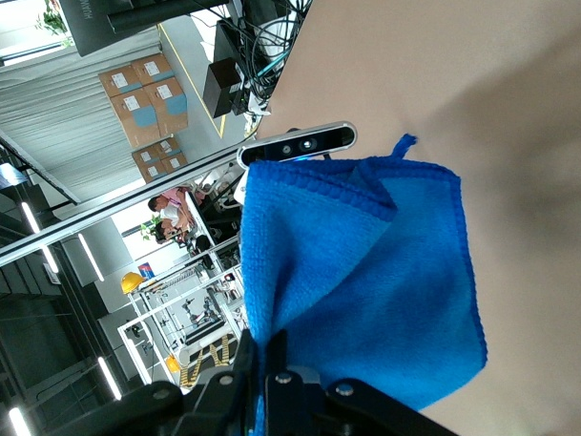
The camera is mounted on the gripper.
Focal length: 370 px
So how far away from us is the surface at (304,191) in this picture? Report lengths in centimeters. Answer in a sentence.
The surface at (304,191) appears at a camera distance of 14.2 centimeters.
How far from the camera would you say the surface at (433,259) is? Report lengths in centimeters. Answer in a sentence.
In this image, the depth of the surface at (433,259) is roughly 17.5 centimeters.
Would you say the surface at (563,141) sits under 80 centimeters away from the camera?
yes
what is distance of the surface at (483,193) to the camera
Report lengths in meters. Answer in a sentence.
The camera is separated from the surface at (483,193) by 0.549 meters.
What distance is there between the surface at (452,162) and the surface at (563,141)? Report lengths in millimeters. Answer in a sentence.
The surface at (563,141) lies at a distance from the surface at (452,162) of about 167 millimeters.
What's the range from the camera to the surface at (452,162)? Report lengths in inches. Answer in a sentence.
The distance between the lens and the surface at (452,162) is 22.6 inches.
